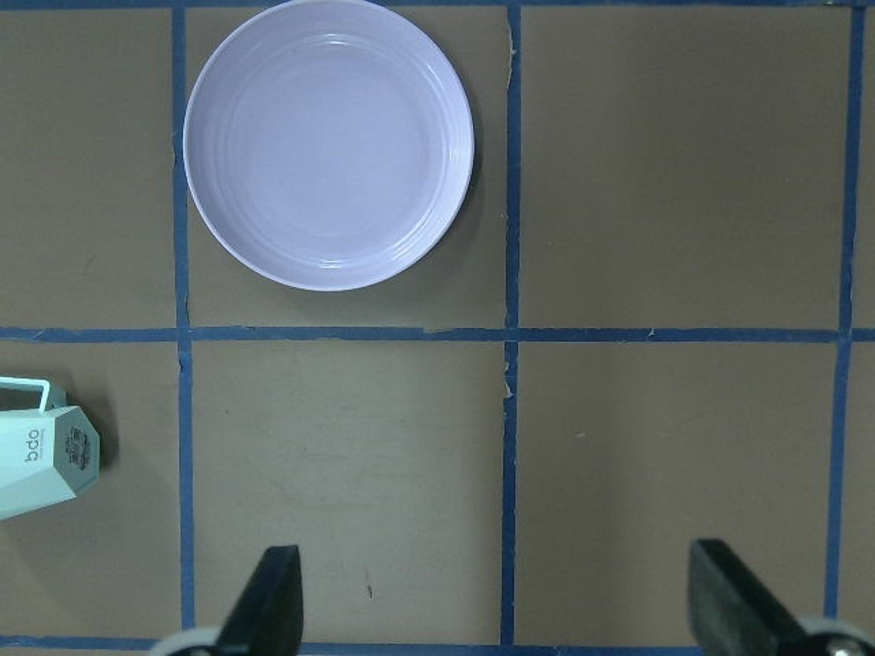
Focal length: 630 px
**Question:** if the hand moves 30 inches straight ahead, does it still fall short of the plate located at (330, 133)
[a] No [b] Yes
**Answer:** a

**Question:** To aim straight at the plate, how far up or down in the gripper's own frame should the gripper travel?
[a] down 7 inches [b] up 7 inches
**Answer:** b

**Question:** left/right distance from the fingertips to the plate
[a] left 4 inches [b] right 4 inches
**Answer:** a

